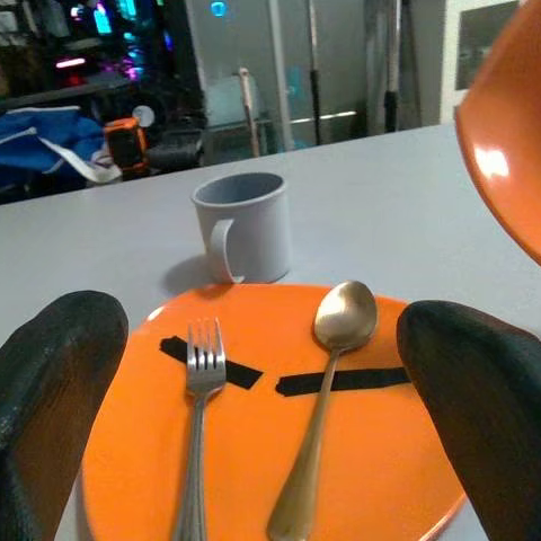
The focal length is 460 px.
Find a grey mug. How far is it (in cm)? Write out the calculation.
Position in the image: (246, 224)
Edges: (200, 231), (287, 225)
Size in pixels = √((287 − 200)² + (231 − 225)²) = 87 px
Physical size ≈ 7.5 cm
Distance from the camera = focal length × physical size ÷ size in pixels = 460 × 7.5 ÷ 87 = 39.7 cm
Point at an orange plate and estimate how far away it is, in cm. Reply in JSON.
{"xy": [357, 450], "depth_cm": 22.8}
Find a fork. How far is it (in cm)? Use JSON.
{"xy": [197, 416], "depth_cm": 26.3}
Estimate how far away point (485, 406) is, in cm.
7.3
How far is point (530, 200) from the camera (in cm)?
21.6
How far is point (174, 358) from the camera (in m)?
0.32
